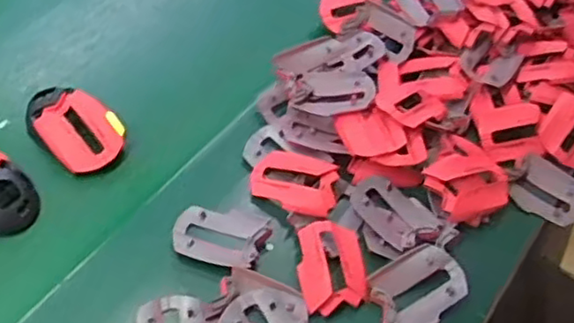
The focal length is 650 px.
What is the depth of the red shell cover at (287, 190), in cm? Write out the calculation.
Edges: (250, 176), (336, 198)
Physical size ~ 8.1 cm
Size in pixels = sqrt((336 - 250)**2 + (198 - 176)**2) = 89 px
Depth = focal length * physical size / size in pixels = 650 * 8.1 / 89 = 59.2 cm
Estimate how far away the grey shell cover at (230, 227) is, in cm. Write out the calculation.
Edges: (173, 226), (265, 245)
Physical size ~ 8.2 cm
Size in pixels = sqrt((265 - 173)**2 + (245 - 226)**2) = 94 px
Depth = focal length * physical size / size in pixels = 650 * 8.2 / 94 = 56.7 cm
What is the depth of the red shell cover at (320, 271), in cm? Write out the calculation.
Edges: (326, 220), (326, 316)
Physical size ~ 8.2 cm
Size in pixels = 316 - 220 = 96 px
Depth = focal length * physical size / size in pixels = 650 * 8.2 / 96 = 55.5 cm
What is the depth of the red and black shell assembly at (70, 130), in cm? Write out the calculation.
Edges: (37, 92), (115, 162)
Physical size ~ 10.0 cm
Size in pixels = sqrt((115 - 37)**2 + (162 - 92)**2) = 105 px
Depth = focal length * physical size / size in pixels = 650 * 10.0 / 105 = 61.9 cm
